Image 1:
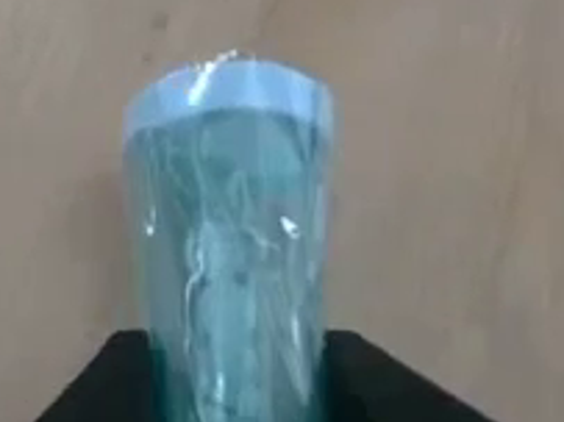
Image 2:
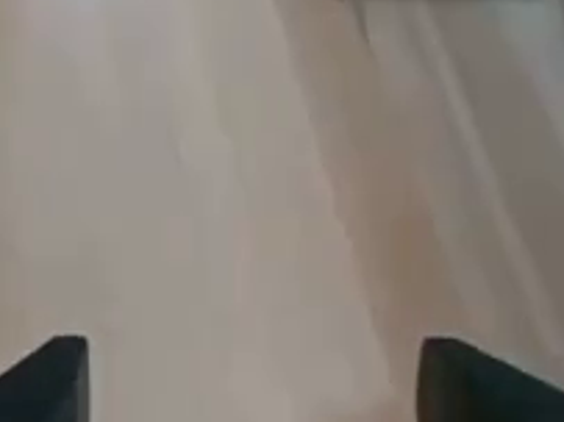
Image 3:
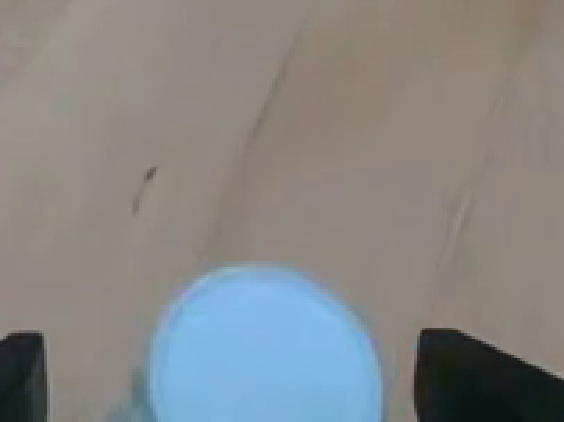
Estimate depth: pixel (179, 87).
around 7.4 in
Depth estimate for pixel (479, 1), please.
around 8.8 in
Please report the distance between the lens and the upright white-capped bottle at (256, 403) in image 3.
around 3.8 in
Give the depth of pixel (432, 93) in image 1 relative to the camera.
around 5.9 in
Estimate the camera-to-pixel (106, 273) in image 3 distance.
around 6.5 in
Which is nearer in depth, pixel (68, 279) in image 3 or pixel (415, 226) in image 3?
pixel (68, 279) in image 3
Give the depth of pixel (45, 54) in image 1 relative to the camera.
around 5.2 in
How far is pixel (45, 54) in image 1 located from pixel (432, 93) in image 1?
around 2.4 in
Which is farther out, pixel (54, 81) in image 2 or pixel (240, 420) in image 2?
pixel (54, 81) in image 2
